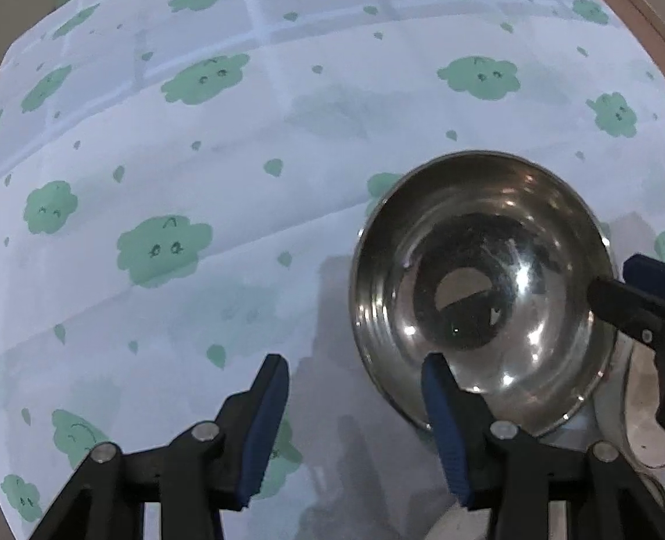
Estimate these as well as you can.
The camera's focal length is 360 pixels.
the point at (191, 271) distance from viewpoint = 19 centimetres
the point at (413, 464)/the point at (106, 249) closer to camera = The point at (413, 464)
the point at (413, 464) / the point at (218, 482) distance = 14 centimetres
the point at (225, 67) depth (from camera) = 22 centimetres
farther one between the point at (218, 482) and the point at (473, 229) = The point at (473, 229)
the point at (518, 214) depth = 15 centimetres
